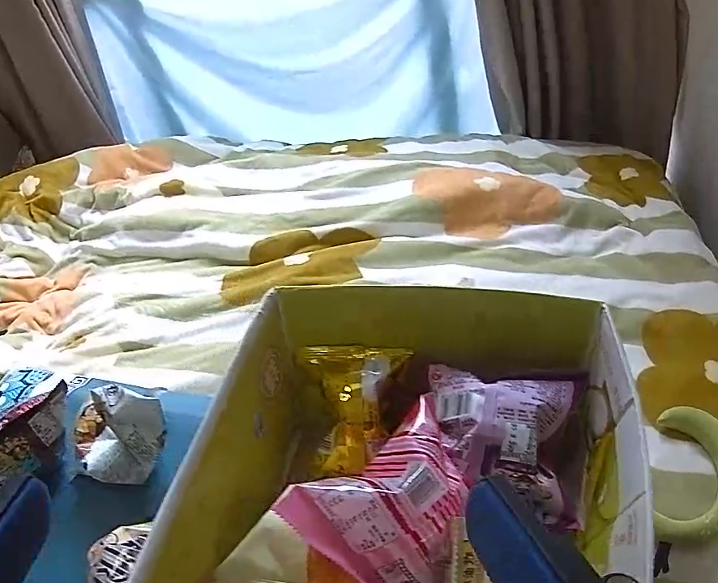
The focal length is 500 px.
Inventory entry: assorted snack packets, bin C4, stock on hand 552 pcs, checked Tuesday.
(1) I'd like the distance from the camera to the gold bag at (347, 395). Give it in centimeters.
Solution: 33.7 centimeters
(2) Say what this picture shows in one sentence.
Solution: An open box holding colourful snack packets sits by a bed with a patterned cover, with more packets on a blue surface to the left and a curtained window behind.
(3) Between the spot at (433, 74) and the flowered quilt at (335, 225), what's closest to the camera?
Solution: the flowered quilt at (335, 225)
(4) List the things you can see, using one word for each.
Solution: bed, quilt, curtains, window, box, packets, gripper
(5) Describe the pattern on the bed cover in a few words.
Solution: green and white stripes with large flowers
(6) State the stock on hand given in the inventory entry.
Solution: 552 pcs
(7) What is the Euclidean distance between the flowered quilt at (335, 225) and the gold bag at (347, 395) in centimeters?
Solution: 64.3 centimeters
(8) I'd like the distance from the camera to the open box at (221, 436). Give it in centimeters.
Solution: 27.8 centimeters
